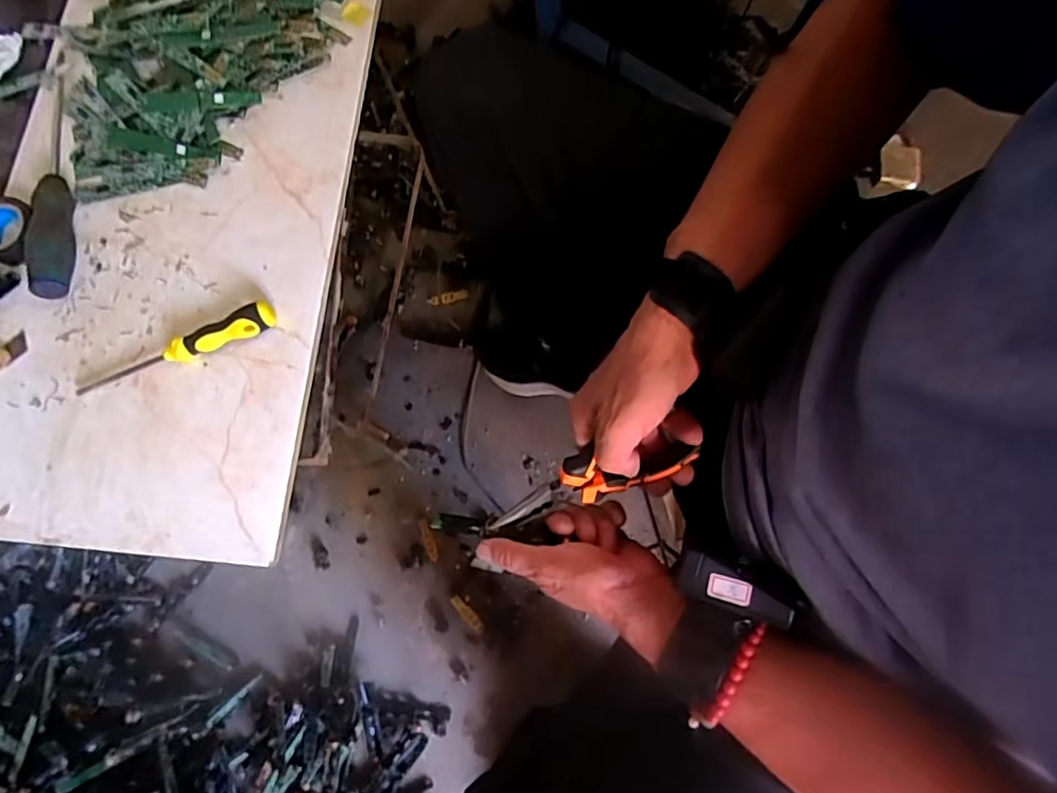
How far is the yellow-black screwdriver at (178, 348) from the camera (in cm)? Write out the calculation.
Edges: (82, 394), (272, 306)
Actual size parallel to the image plane ≈ 16.1 cm
Size in the image = √((272 − 82)² + (394 − 306)²) = 209 px
Focal length ≈ 600 px
Depth = focal length × actual size ÷ size in the image = 600 × 16.1 ÷ 209 = 46.2 cm
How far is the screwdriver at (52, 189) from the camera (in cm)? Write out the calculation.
Edges: (58, 74), (58, 300)
Actual size parallel to the image plane ≈ 18.9 cm
Size in the image = 300 − 74 = 226 px
Depth = focal length × actual size ÷ size in the image = 600 × 18.9 ÷ 226 = 50.2 cm
